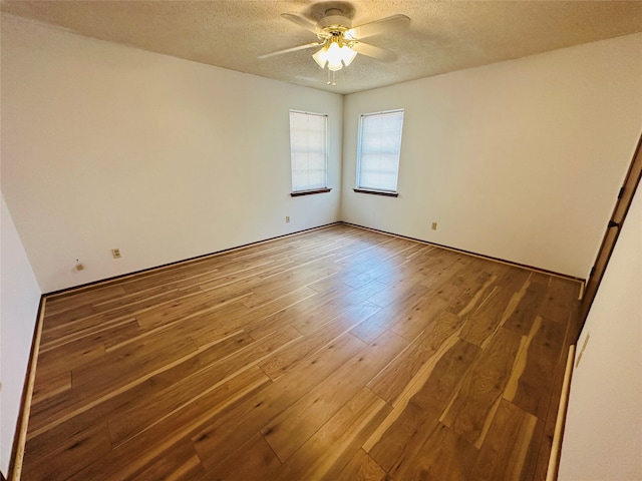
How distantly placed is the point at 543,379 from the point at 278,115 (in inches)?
157

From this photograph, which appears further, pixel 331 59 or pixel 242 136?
pixel 242 136

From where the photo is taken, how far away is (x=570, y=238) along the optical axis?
9.36 feet

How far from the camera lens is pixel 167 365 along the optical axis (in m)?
1.76

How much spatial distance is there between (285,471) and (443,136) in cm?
388

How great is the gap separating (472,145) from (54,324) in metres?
4.72

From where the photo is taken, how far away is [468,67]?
313 centimetres

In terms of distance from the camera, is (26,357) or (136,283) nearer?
(26,357)

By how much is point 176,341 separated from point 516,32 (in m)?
3.74

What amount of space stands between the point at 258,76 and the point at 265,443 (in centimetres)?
389

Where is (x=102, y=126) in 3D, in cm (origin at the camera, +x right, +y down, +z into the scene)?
(-212, -110, 253)

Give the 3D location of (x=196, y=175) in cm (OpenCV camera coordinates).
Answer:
(-155, -80, 323)

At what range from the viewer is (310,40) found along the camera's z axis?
243 centimetres

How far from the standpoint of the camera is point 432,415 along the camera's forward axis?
1422 millimetres

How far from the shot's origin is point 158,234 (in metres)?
3.11

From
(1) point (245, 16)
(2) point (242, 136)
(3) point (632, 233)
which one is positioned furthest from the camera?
(2) point (242, 136)

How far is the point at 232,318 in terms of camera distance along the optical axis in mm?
2250

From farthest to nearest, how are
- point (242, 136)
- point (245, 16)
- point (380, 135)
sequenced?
1. point (380, 135)
2. point (242, 136)
3. point (245, 16)

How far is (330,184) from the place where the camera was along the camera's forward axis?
4.86 meters

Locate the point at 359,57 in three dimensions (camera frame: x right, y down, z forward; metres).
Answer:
(0.41, -1.95, 2.78)

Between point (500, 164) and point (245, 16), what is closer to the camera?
point (245, 16)

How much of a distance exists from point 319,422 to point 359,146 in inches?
165

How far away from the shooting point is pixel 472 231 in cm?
357
